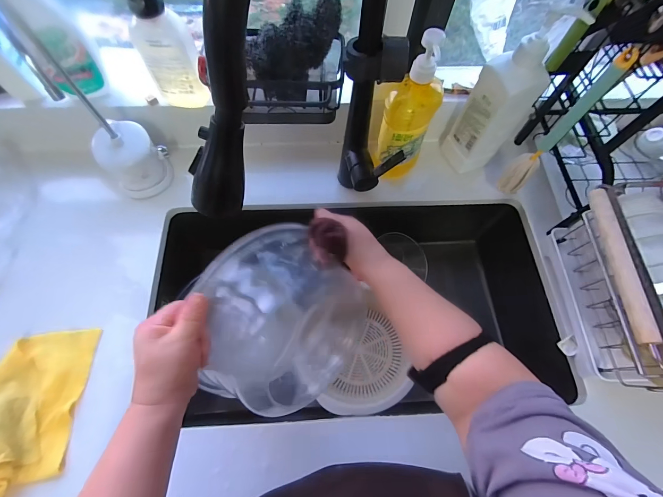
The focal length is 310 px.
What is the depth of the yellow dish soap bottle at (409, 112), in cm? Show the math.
Edges: (444, 32), (382, 176)
Actual size across the line of sight ≈ 26.5 cm
Size in the image = √((444 - 382)² + (176 - 32)²) = 157 px
Depth = focal length × actual size / size in the image = 310 × 26.5 / 157 = 52.3 cm
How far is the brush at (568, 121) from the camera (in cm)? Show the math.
Edges: (636, 46), (501, 192)
Actual size across the line of sight ≈ 30.0 cm
Size in the image = √((636 - 501)² + (192 - 46)²) = 199 px
Depth = focal length × actual size / size in the image = 310 × 30.0 / 199 = 46.7 cm
